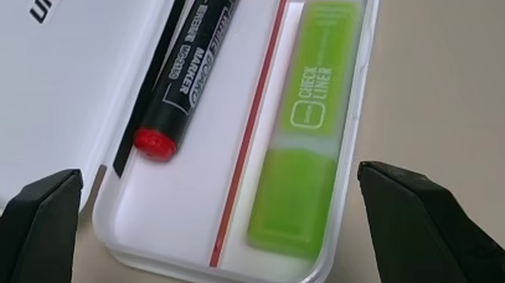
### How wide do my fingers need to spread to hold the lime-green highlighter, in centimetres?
around 2.4 cm

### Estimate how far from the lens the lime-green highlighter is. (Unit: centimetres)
around 16.7 cm

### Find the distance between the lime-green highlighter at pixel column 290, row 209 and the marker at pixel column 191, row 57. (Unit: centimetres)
around 7.7 cm

